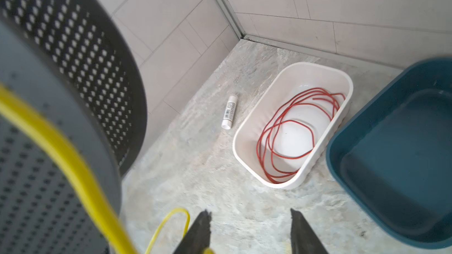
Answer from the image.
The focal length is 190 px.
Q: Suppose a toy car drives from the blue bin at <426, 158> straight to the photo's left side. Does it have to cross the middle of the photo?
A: Yes.
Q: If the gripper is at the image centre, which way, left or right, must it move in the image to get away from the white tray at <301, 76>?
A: Left.
